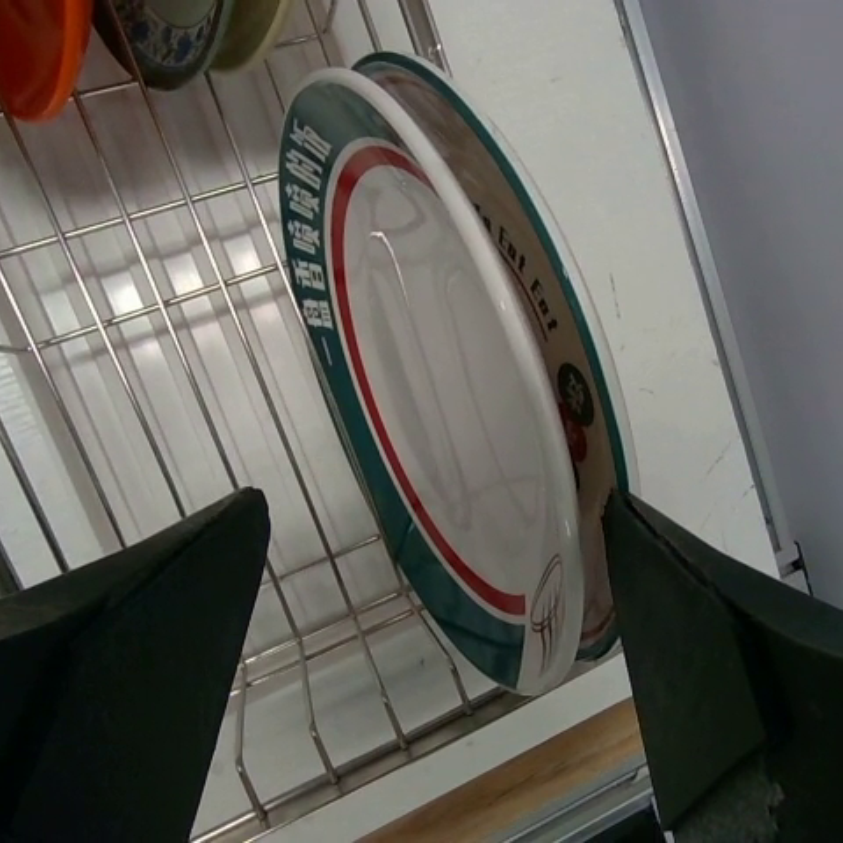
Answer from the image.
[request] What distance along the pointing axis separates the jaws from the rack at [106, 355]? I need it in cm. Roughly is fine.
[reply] About 14 cm, forward only.
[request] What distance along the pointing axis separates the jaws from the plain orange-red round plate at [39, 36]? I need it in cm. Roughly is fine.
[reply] About 15 cm, forward only.
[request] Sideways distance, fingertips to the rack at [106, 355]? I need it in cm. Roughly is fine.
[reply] 16 cm to the left.
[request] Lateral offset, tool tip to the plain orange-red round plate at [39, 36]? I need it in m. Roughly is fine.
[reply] Best guess: 0.13 m to the left.
